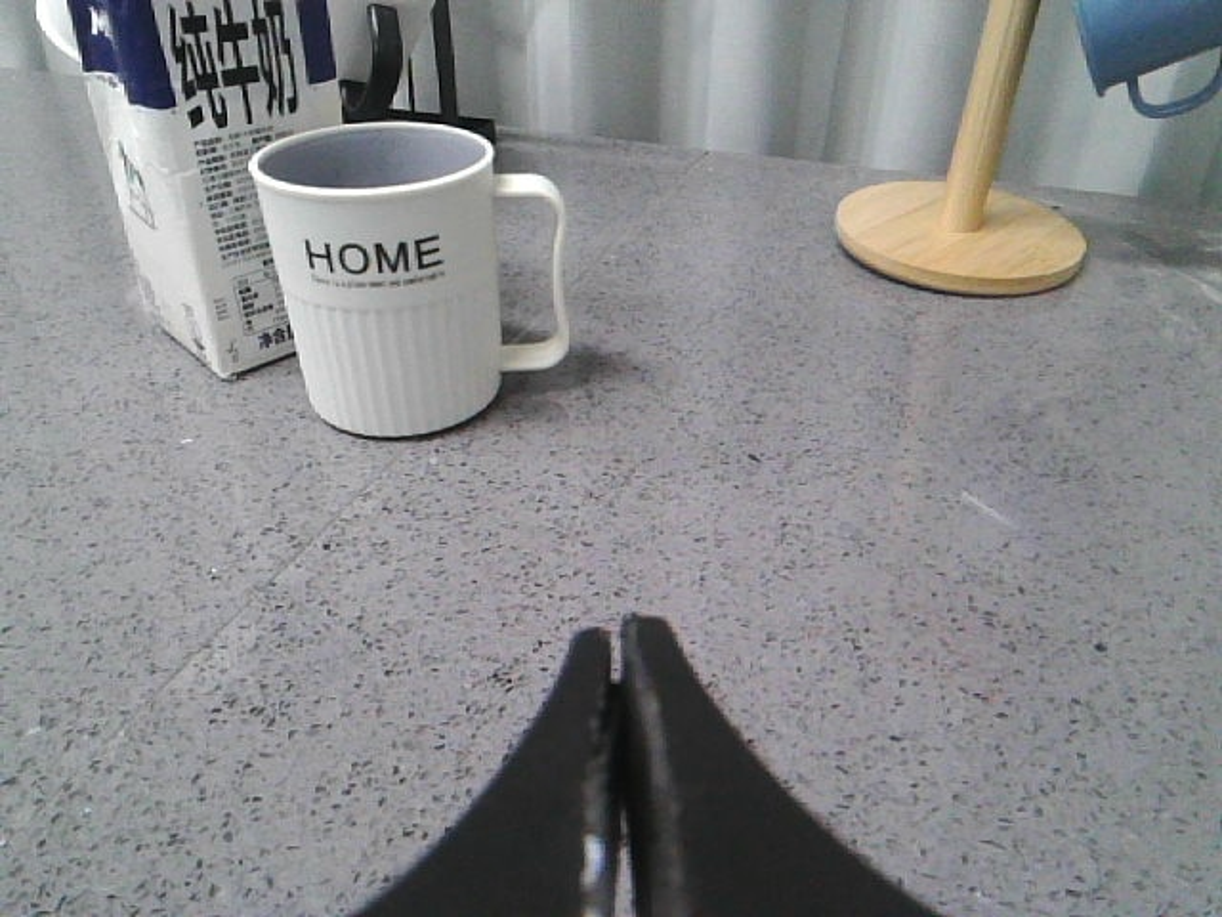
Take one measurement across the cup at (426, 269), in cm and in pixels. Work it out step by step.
Physical size ≈ 11.7 cm
Endpoints: (389, 120), (465, 420)
Size in the image = √((465 - 389)² + (420 - 120)²) = 309 px
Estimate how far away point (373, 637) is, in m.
0.271
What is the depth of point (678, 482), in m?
0.335
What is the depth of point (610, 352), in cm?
41.5
